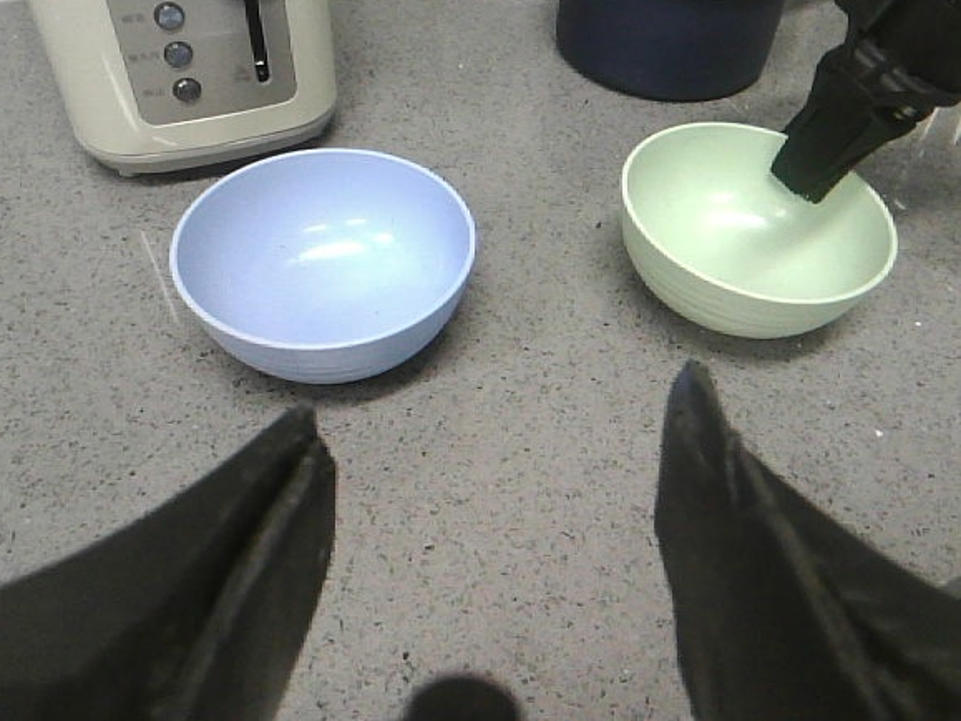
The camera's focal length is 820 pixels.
> Pushing the toaster leftward: does that bring it nearer the image centre?
no
> Was the camera aimed too far right to have the toaster centred?
yes
